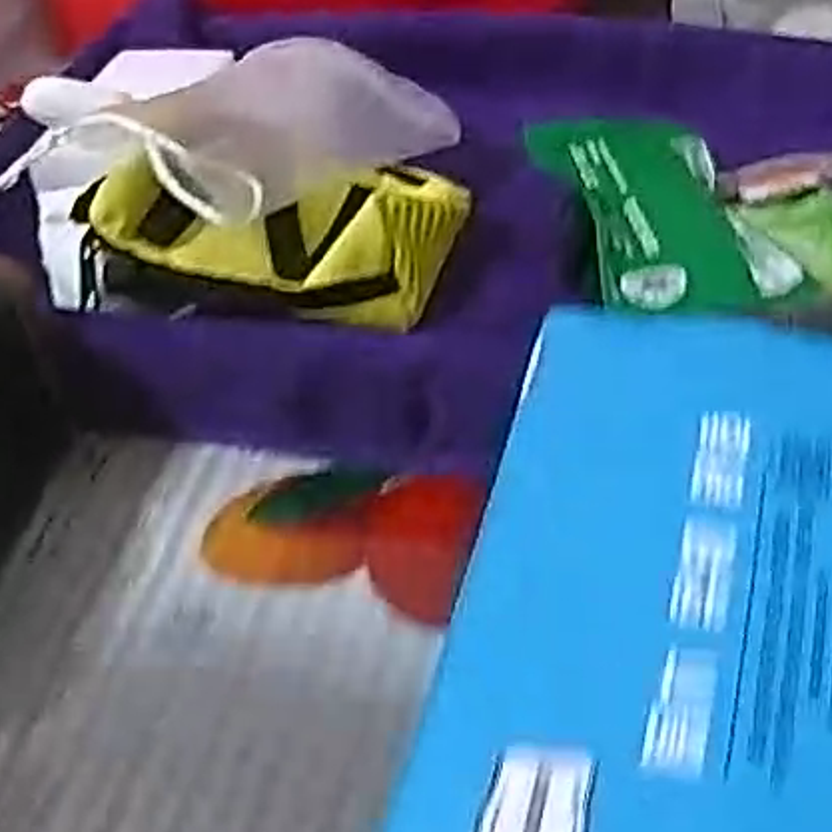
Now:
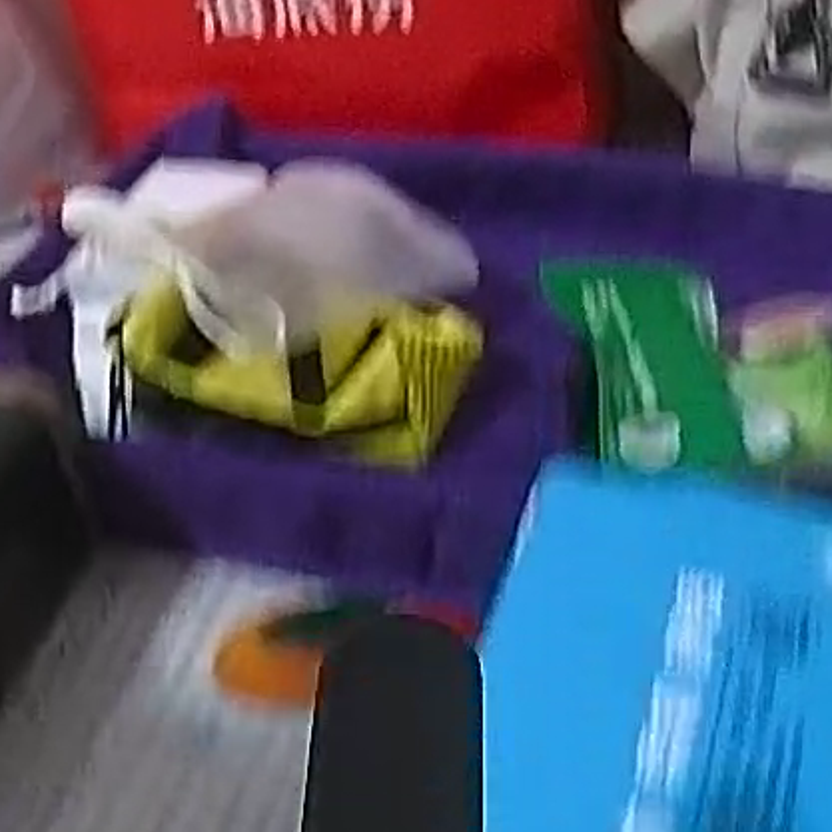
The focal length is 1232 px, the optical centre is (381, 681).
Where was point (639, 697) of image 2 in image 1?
[668, 544]
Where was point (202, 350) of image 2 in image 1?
[176, 218]
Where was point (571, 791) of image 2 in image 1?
[602, 647]
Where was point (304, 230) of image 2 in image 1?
[276, 102]
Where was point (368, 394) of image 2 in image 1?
[353, 255]
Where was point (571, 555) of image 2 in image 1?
[582, 401]
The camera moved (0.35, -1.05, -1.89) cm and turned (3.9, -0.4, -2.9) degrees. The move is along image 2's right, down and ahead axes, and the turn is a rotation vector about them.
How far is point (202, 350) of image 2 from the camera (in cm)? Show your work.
In image 1: (176, 218)
Lens distortion: too large to triangulate
Estimated depth ≈ 36.9 cm
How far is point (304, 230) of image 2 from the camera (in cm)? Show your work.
In image 1: (276, 102)
Lens distortion: too large to triangulate
Estimated depth ≈ 39.5 cm
